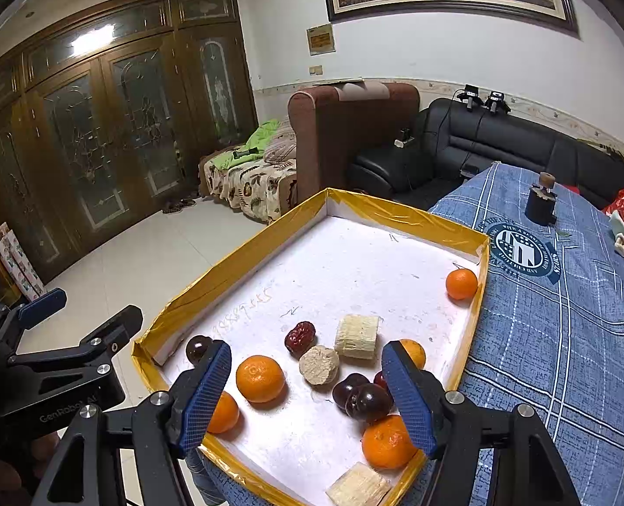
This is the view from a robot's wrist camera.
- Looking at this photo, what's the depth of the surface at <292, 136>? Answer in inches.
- 76.1 in.
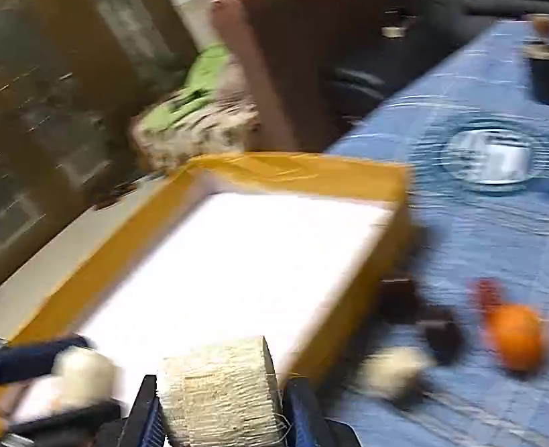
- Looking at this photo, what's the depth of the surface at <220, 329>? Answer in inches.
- 11.0 in.
